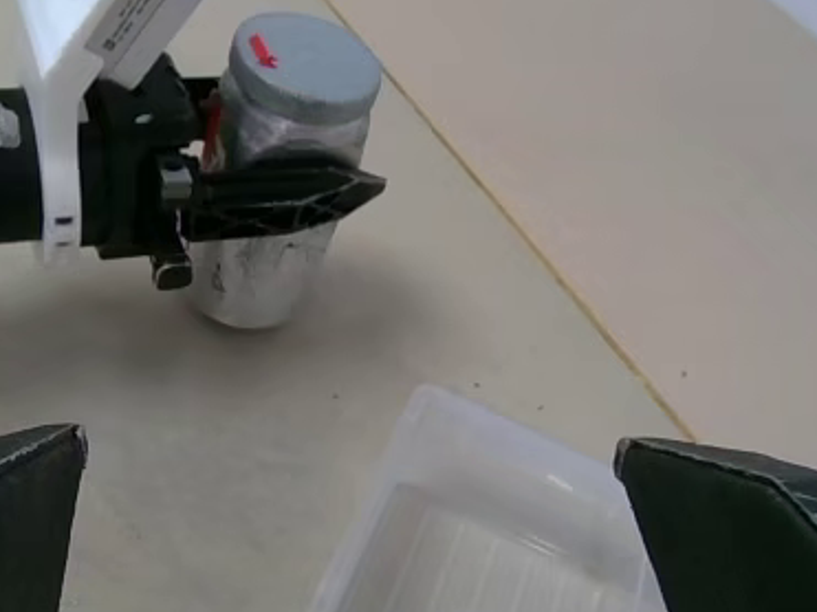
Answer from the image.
How wide does the grey ribbed lid measure? (Unit: m)
=> Best guess: 0.05m.
What distance separates the grey ribbed lid from the camera? (Unit: m)
=> Approximately 0.28m.
